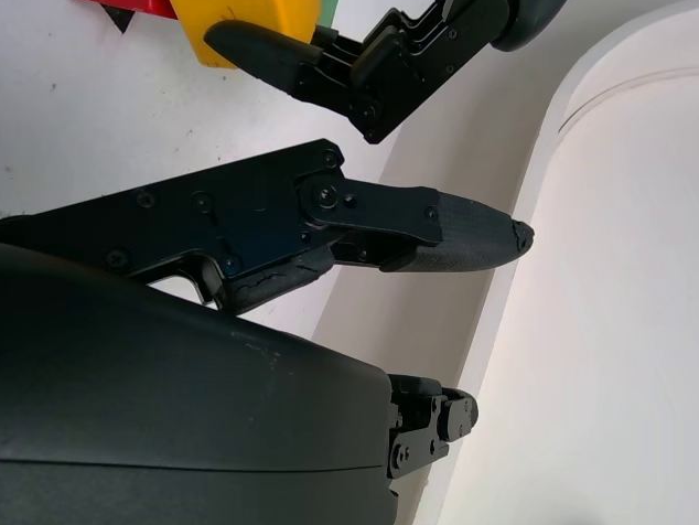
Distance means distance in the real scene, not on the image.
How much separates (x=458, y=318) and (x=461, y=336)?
2.8 cm

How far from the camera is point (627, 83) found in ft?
2.619

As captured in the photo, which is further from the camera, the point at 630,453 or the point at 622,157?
the point at 622,157

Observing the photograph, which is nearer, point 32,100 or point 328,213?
point 328,213

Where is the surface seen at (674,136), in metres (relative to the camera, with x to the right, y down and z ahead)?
(0.592, -0.230, 0.771)

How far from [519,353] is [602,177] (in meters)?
0.356

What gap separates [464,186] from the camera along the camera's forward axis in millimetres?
706

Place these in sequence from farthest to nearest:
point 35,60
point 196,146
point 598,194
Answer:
point 598,194, point 196,146, point 35,60

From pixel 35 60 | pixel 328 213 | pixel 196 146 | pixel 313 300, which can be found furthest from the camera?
pixel 313 300

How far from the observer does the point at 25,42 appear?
6.93 inches

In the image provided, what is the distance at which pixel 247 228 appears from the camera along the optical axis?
0.082 metres

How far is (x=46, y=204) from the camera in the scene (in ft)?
0.684

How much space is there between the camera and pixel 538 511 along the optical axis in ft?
1.925

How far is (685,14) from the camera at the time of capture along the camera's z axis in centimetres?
70.9

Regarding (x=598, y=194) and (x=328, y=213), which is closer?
(x=328, y=213)

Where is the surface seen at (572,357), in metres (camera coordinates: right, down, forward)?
(0.340, 0.145, 0.650)

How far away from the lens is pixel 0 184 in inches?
7.37

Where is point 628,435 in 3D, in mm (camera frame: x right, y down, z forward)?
(404, 249, 612)

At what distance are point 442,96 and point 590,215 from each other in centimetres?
32.4

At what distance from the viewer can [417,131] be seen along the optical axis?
2.367 ft

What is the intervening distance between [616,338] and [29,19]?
756mm

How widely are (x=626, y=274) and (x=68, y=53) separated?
0.768 meters

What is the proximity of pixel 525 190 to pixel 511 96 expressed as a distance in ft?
0.797
